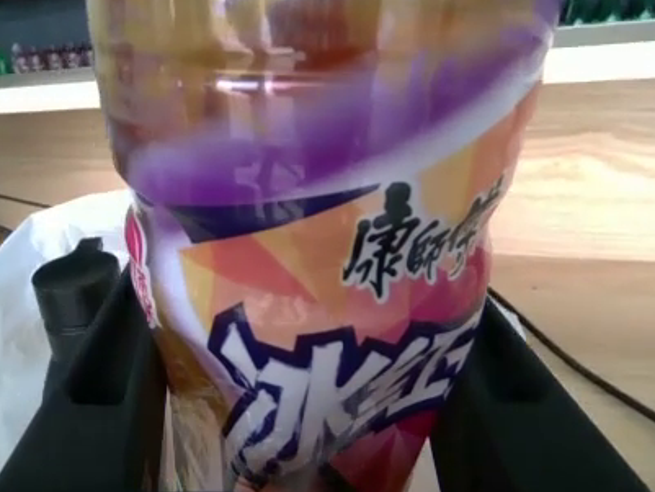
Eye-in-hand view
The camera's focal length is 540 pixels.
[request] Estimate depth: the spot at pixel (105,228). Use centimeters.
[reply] ~28.1 cm
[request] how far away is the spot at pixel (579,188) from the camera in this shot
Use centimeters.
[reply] ~47.2 cm
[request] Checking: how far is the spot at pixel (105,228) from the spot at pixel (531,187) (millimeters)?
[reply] ~351 mm
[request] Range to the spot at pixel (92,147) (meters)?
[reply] ~0.526 m
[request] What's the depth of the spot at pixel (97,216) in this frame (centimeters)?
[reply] ~27.9 cm
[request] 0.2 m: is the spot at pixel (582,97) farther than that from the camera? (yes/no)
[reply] yes
